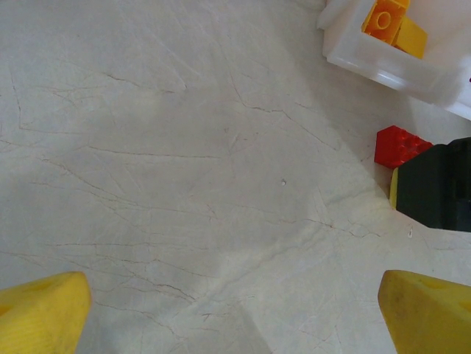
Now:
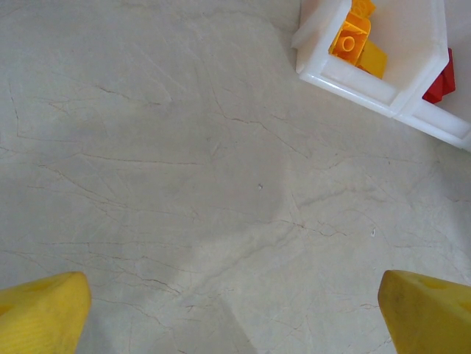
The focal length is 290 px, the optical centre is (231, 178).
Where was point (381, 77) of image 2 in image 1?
[421, 57]
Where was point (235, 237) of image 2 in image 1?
[256, 238]
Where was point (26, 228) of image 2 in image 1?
[29, 228]
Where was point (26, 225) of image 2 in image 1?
[29, 224]
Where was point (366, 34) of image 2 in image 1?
[405, 8]
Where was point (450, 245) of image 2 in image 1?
out of view
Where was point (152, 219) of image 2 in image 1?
[165, 218]
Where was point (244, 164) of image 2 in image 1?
[266, 158]
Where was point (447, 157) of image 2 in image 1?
out of view
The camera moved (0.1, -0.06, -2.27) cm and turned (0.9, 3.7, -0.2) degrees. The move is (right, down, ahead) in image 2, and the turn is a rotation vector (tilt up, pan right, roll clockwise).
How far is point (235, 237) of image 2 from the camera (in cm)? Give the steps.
Match in image 1: (256, 238)
Lens distortion: small
Corrected for the turn = (256, 238) rotated by (-0.9, -3.7, 0.2) degrees = (237, 243)
Parallax in y = 243 - 237 = 6 px, too small to triangulate
Depth: about 23.5 cm
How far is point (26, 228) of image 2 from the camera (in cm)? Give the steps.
Match in image 1: (29, 228)
Lens distortion: small
Corrected for the turn = (29, 228) rotated by (-0.9, -3.7, 0.2) degrees = (-1, 235)
Parallax in x = -1 - 26 = -27 px
Pixels from centre = -1 - 231 = -232 px
Depth = (focal length * move right - pixels from centre * move ahead) / parallax = (290 * 0.1 - (-232) * (-2.27)) / (-27) = (29 - 526.64) / (-27) = -497.64 / (-27) = 18.4 cm
